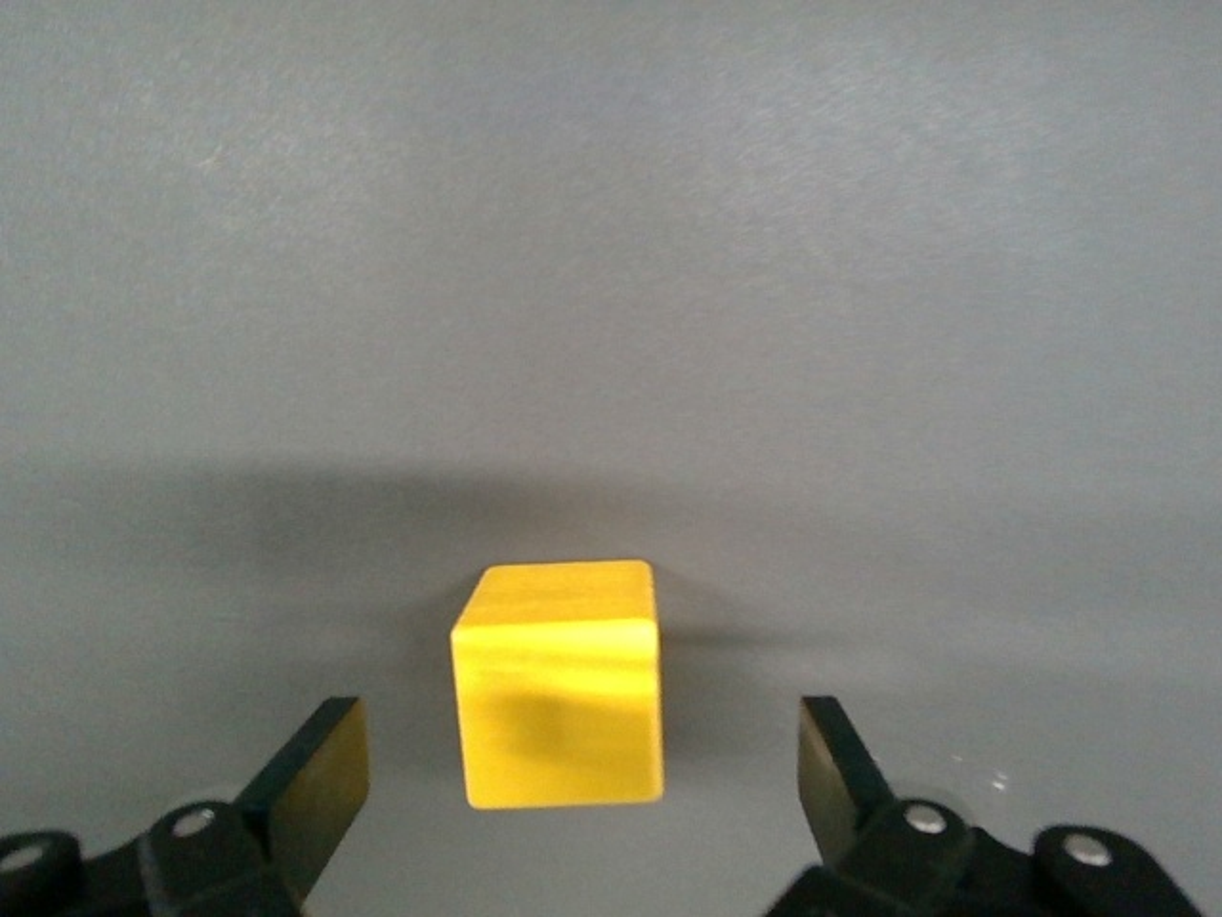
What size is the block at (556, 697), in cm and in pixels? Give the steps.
True span ~ 6.4 cm
Opposite edges: (551, 565), (561, 805)
Span in the image = sqrt((561 - 551)**2 + (805 - 565)**2) = 240 px
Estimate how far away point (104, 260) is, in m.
0.209
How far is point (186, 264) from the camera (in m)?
0.210
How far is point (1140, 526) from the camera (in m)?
0.227
